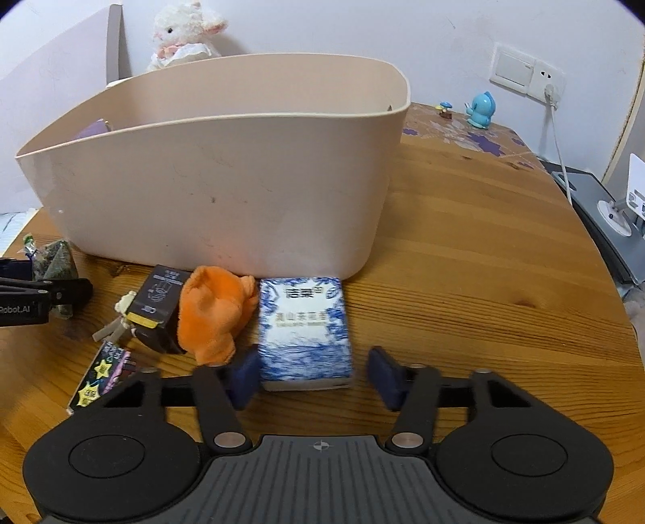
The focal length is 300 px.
Operator: Find the depth of the beige bin at <226, 177>.
Robot: Around 4.8 inches
Operator: Find the depth of the blue-and-white tissue pack at <304, 330>.
Robot: Around 5.9 inches
Operator: Find the depth of the counter at <463, 258>.
Robot: Around 8.6 inches
